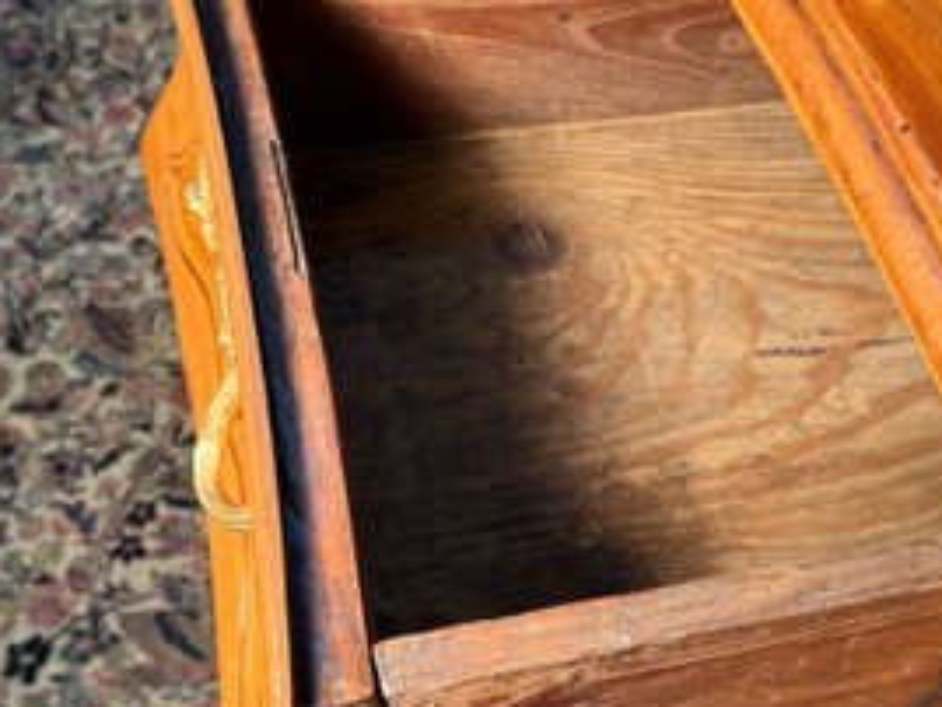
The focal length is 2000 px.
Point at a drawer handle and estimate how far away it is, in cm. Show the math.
Location: (215, 453)
Edge pixels: (222, 526), (229, 365)
Span in the image = sqrt((229 - 222)^2 + (526 - 365)^2) = 161 px
Physical span: about 6.1 cm
Distance = focal length * physical span / span in the image = 2000 * 6.1 / 161 = 75.8 cm
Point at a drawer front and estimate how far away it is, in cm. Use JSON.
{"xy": [229, 484], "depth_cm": 75.8}
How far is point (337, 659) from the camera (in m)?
0.64
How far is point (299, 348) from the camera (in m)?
0.70
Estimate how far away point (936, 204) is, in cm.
67.9
